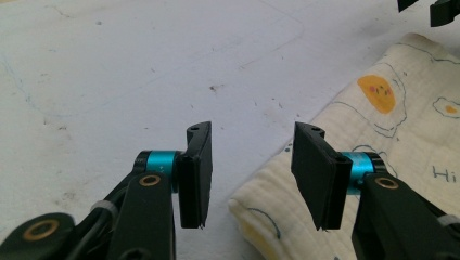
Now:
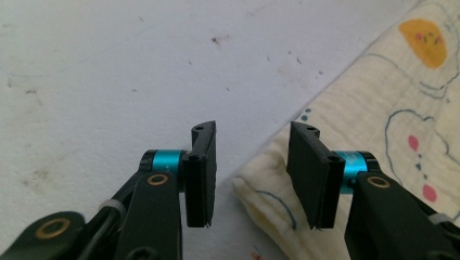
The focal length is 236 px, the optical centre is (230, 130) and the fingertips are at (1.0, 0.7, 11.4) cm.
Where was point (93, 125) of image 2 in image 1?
[113, 156]
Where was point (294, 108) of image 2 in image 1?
[277, 144]
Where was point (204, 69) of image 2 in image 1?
[203, 112]
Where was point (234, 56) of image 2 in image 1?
[228, 102]
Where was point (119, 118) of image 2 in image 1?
[134, 151]
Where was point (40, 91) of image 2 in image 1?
[70, 128]
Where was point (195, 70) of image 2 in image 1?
[196, 113]
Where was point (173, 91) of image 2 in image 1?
[177, 129]
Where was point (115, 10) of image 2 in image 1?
[132, 62]
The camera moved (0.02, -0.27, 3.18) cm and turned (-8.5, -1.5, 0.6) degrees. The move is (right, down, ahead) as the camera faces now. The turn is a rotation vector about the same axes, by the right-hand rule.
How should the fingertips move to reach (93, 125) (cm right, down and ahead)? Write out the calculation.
In image 1: (113, 156)
Lens distortion: small
Without the rotation = (113, 156) rotated by (8.5, 1.5, -0.6) degrees = (121, 122)
Shift in x = 121 - 93 = 28 px
Pixels from centre = 121 - 230 = -109 px
Depth = (focal length * move right - pixels from centre * move ahead) / shift = (236 * 0.02 - (-109) * 3.18) / 28 = (4.72 - (-346.62)) / 28 = 351.34 / 28 = 12.5 cm
Right of the camera = (x - centre x) * depth / focal length = (93 - 230) * 12.5 / 236 = -7.3 cm
Down from the camera = (y - centre y) * depth / focal length = (125 - 130) * 12.5 / 236 = -0.3 cm
From the fingertips = (right, down, depth) - fingertips = (-7.3, -0.3, 12.5) - (1.0, 0.7, 11.4) = (-8.3, -1.0, 1.1) cm
If I closed now, would that point be between the fingertips? no
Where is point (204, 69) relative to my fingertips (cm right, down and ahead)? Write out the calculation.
In image 1: (203, 112)
Lens distortion: small
Without the rotation = (203, 112) rotated by (8.5, 1.5, -0.6) degrees = (208, 76)
Shift in y = 76 - 69 = 7 px, too small to triangulate
Estimated depth ≈ 15.2 cm
Right of the camera = (x - centre x) * depth / focal length = (204 - 230) * 15.2 / 236 = -1.7 cm
Down from the camera = (y - centre y) * depth / focal length = (69 - 130) * 15.2 / 236 = -3.9 cm
From the fingertips = (right, down, depth) - fingertips = (-1.7, -3.9, 15.2) - (1.0, 0.7, 11.4) = (-2.7, -4.6, 3.8) cm
If I closed now, would that point be between the fingertips? no
